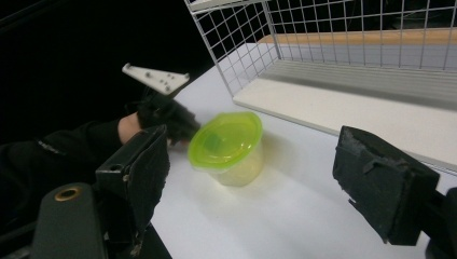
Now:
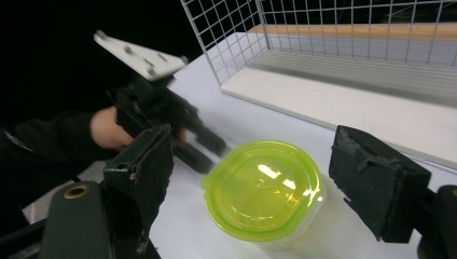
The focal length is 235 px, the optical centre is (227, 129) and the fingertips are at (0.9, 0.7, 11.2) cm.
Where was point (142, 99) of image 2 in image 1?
[160, 110]
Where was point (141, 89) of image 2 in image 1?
[158, 102]
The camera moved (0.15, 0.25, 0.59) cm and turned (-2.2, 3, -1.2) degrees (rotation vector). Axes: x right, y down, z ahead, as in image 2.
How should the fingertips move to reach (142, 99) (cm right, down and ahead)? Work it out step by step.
In image 1: (160, 110)
Lens distortion: small
Without the rotation = (160, 110) rotated by (2.2, -3, 1.2) degrees = (147, 99)
Parallax in x = 147 - 142 = 5 px, too small to triangulate
Estimated depth ≈ 26.5 cm
Right of the camera = (x - centre x) × depth / focal length = (142 - 227) × 26.5 / 235 = -9.6 cm
Down from the camera = (y - centre y) × depth / focal length = (99 - 129) × 26.5 / 235 = -3.4 cm
From the fingertips = (right, down, depth) - fingertips = (-9.6, -3.4, 26.5) - (0.9, 0.7, 11.2) = (-10.5, -4.1, 15.3) cm
Between the fingers? no
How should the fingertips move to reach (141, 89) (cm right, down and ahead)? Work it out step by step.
In image 1: (158, 102)
Lens distortion: small
Without the rotation = (158, 102) rotated by (2.2, -3, 1.2) degrees = (145, 91)
Parallax in x = 145 - 141 = 4 px, too small to triangulate
Estimated depth ≈ 25.6 cm
Right of the camera = (x - centre x) × depth / focal length = (141 - 227) × 25.6 / 235 = -9.4 cm
Down from the camera = (y - centre y) × depth / focal length = (89 - 129) × 25.6 / 235 = -4.4 cm
From the fingertips = (right, down, depth) - fingertips = (-9.4, -4.4, 25.6) - (0.9, 0.7, 11.2) = (-10.3, -5.1, 14.4) cm
Between the fingers? no
